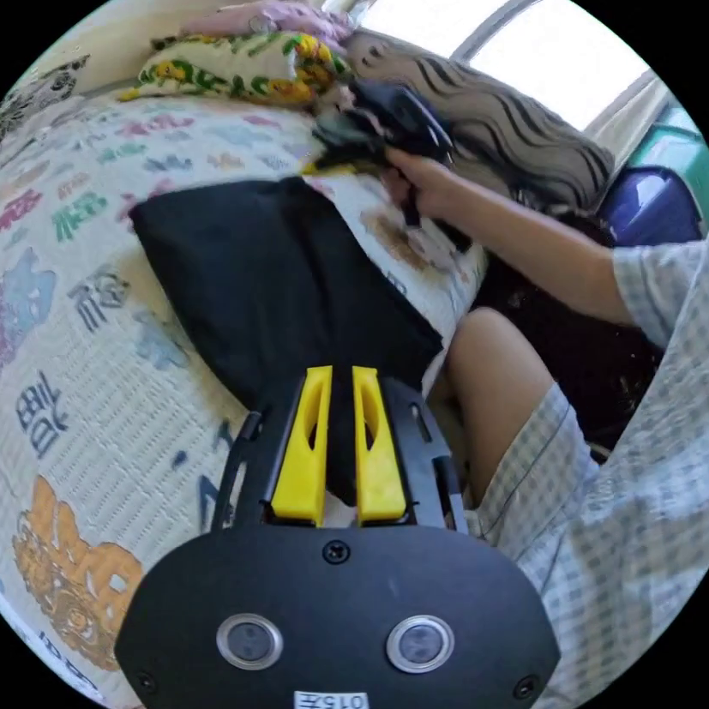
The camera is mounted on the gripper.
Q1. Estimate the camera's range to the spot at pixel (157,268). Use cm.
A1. 25.1

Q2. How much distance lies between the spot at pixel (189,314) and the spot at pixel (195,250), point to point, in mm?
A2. 91

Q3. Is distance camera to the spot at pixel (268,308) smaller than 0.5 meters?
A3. yep

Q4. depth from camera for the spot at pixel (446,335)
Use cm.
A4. 54.2

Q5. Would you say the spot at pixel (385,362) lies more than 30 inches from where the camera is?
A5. nope

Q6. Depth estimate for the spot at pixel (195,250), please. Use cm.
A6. 26.4

